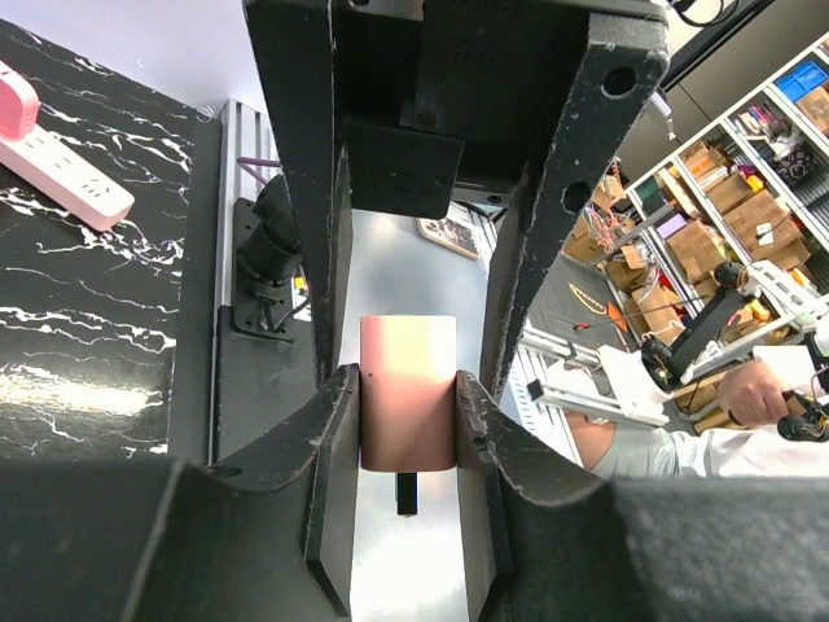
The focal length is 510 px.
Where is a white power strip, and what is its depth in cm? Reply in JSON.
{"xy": [39, 158], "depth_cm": 46.2}
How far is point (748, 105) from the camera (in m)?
3.66
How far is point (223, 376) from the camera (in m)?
0.49
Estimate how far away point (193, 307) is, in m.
0.52
